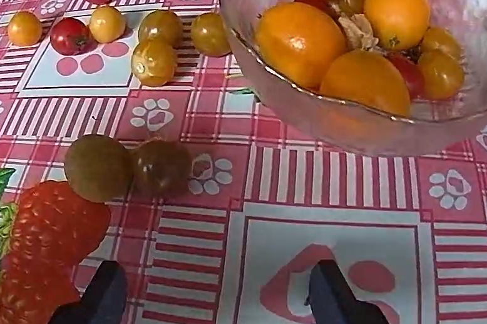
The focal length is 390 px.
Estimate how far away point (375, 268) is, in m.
0.123
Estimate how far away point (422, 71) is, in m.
0.139
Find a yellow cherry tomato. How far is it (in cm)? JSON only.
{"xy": [106, 25], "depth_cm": 18.6}
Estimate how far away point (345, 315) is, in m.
0.087
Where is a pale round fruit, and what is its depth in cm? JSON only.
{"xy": [99, 164], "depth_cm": 13.3}
